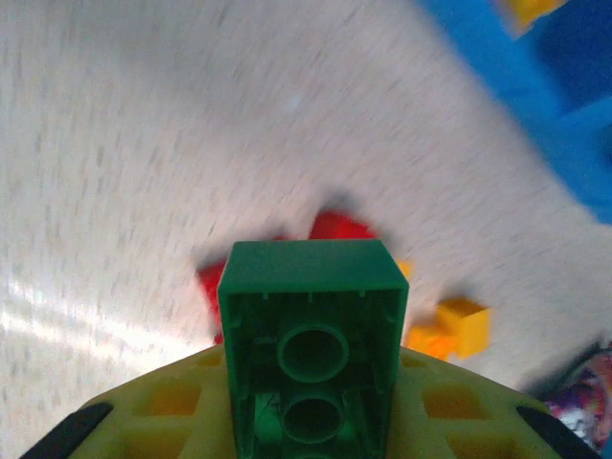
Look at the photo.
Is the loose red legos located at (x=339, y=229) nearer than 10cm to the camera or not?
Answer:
no
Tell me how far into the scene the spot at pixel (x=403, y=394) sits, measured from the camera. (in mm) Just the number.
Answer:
66
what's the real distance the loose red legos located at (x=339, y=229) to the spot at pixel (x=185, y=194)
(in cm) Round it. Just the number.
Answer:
10
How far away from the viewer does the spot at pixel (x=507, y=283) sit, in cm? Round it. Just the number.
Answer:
36
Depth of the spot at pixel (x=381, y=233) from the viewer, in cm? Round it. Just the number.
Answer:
29
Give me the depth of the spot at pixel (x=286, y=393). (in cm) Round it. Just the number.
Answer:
7
